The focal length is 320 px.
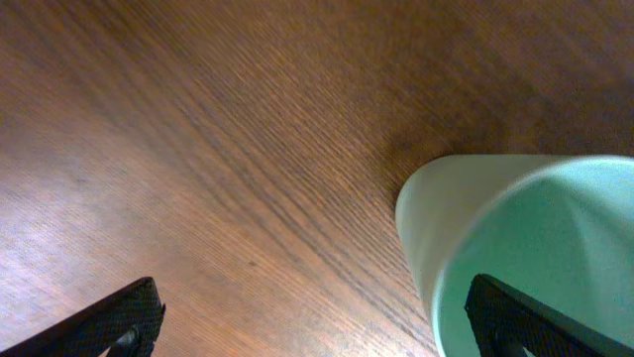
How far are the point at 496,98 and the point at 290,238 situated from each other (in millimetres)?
125

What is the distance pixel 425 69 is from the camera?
0.155m

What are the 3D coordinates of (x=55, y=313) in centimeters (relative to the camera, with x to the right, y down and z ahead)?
(-14.8, 7.6, 17.9)

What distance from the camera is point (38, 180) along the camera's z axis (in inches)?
6.48

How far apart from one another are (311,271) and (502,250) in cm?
10.2

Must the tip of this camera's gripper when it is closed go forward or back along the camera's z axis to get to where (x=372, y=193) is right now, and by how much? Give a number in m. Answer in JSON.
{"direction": "forward", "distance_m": 0.071}

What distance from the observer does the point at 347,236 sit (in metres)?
0.170

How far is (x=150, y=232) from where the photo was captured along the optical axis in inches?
6.69

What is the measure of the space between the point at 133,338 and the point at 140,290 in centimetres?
1.2

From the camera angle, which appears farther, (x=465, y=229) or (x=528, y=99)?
(x=528, y=99)

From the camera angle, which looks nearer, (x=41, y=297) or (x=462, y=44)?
(x=462, y=44)

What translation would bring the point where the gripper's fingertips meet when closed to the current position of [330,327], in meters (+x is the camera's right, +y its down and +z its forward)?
(0.008, 0.050, 0.085)

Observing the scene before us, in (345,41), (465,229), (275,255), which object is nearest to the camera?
(465,229)

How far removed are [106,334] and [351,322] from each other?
0.444 feet

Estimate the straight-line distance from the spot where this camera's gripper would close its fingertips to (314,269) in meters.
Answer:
0.080

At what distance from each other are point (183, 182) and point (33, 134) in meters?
0.079

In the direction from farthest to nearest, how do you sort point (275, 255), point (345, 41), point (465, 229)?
point (275, 255)
point (345, 41)
point (465, 229)

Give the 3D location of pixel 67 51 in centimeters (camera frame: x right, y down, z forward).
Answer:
(-12.0, -6.2, 15.3)

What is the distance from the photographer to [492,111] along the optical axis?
0.520 ft

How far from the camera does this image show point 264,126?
6.29 inches

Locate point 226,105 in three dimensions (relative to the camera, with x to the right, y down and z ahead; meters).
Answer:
(-0.045, -0.036, 0.158)

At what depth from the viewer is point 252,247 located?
0.172 metres

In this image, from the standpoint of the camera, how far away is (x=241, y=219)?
0.169m

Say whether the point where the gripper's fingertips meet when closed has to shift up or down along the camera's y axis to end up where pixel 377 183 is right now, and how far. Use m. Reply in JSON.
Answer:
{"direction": "up", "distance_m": 0.031}

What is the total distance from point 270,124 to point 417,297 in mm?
123

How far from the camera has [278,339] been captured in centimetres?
18.2
